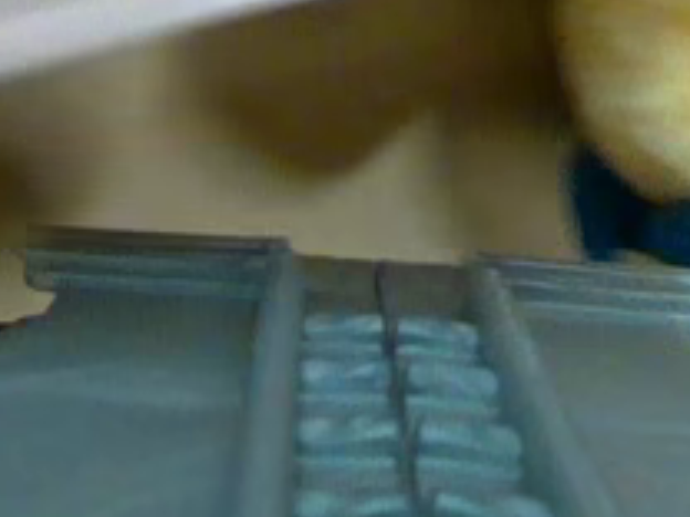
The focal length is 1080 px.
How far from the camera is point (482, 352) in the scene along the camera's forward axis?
0.083 meters

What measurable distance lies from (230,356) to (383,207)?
8.3 centimetres

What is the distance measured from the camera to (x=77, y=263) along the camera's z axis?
9.0 centimetres

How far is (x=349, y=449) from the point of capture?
0.236 feet

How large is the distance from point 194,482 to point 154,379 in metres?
0.011

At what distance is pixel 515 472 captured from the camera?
0.071 m

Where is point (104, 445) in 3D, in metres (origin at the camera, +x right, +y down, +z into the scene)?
(-0.016, 0.012, 0.070)

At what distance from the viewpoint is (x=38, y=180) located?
0.503ft

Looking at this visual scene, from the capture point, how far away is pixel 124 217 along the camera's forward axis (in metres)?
0.156

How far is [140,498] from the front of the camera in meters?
0.067

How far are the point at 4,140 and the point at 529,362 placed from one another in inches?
3.83

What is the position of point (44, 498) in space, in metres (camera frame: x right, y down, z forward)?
(-0.018, 0.015, 0.066)

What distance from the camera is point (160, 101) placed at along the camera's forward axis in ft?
0.497

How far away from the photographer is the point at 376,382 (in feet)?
0.258

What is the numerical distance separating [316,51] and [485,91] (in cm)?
2.6

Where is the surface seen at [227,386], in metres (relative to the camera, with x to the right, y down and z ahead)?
(-0.008, 0.009, 0.077)

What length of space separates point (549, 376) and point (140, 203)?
88 millimetres
